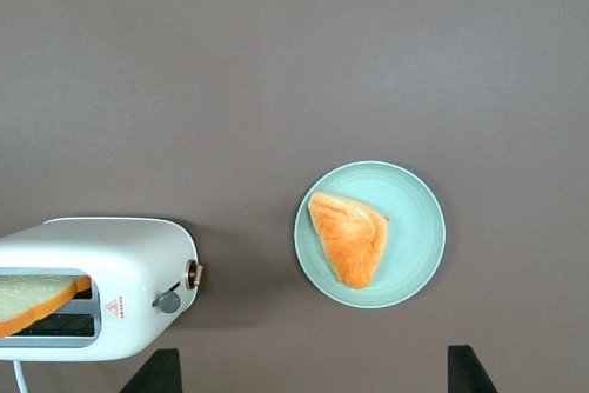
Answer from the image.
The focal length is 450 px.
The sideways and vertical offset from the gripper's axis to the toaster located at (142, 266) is 21.1 cm to the left and 7.2 cm down.
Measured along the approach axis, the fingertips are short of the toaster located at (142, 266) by 32.0 cm.
